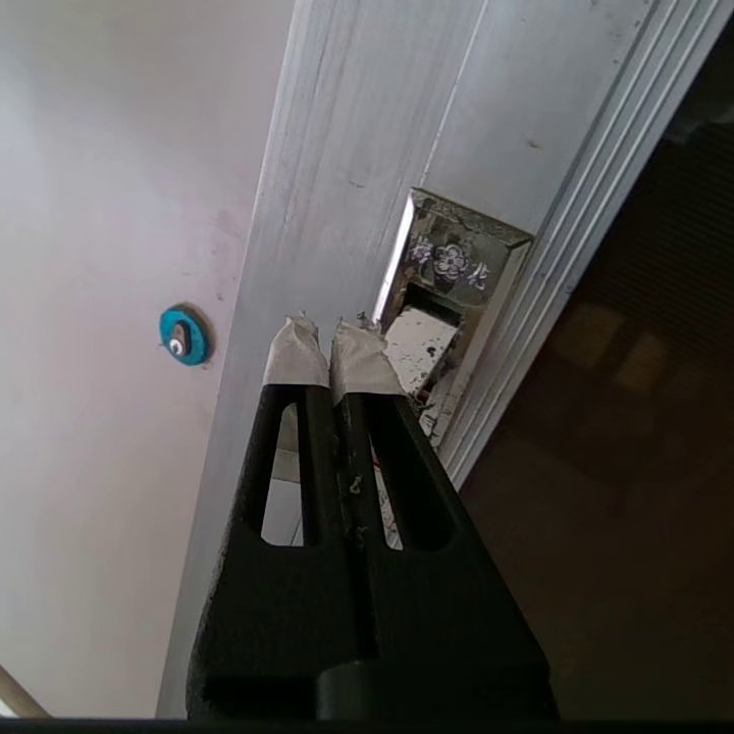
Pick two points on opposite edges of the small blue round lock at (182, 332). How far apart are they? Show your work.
Real size ≈ 5.0 cm
Endpoints: (169, 309), (199, 363)
Apparent size = √((199 - 169)² + (363 - 309)²) = 62 px
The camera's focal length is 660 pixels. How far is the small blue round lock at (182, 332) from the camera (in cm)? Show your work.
Distance from the camera = focal length · real size / apparent size = 660 · 5.0 / 62 = 53.2 cm
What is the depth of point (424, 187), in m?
0.16
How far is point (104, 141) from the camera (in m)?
0.51
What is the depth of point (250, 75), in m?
0.41
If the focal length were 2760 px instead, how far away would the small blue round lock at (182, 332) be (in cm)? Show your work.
Distance from the camera = focal length · real size / apparent size = 2760 · 5.0 / 62 = 222.6 cm
